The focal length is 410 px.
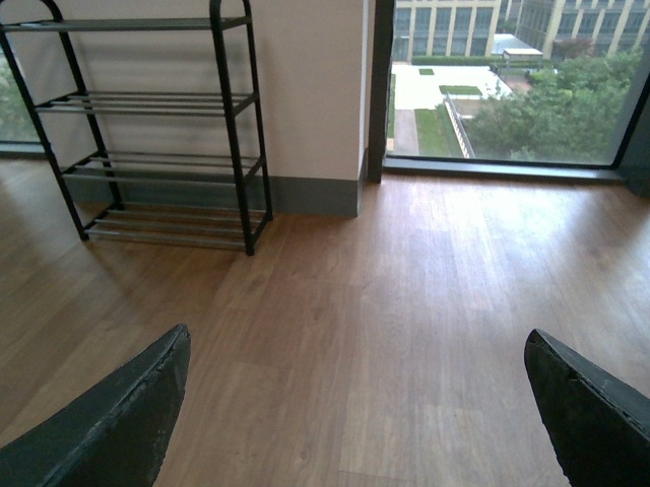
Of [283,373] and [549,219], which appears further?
[549,219]

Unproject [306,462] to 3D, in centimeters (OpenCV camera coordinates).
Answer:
(-2.8, 31.7, 59.4)

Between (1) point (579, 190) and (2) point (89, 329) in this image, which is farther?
(1) point (579, 190)

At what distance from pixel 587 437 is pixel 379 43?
1333mm

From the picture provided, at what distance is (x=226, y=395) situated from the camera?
0.691m

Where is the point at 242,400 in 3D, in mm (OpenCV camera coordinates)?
(-141, 258, 683)

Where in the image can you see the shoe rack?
(152,132)

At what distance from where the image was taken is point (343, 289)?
36.92 inches

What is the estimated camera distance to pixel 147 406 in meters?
0.078

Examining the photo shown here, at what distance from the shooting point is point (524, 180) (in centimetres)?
152.3

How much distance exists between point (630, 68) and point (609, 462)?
1.742 meters

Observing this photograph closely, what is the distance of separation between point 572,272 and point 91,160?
141.8 cm

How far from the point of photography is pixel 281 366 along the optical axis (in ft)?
2.438

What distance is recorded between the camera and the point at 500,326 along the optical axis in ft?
2.727

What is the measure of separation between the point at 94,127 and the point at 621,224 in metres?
1.629

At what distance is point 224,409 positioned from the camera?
668 mm

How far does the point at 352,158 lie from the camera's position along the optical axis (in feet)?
3.865

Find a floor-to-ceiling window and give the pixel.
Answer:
[508, 81]

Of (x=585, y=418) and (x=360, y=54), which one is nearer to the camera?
(x=585, y=418)
